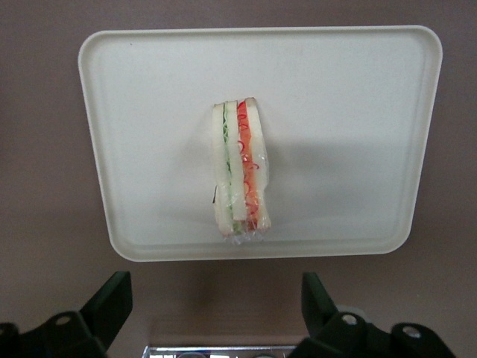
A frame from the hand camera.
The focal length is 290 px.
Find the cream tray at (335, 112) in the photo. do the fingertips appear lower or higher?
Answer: lower
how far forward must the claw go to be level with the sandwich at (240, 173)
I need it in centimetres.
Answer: 13.1 cm
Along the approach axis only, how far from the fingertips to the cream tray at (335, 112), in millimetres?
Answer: 178 mm
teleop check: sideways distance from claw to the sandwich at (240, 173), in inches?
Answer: right: 0.5 in
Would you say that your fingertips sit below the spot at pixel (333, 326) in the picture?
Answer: no
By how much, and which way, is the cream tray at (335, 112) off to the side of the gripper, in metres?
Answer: right: 0.120 m
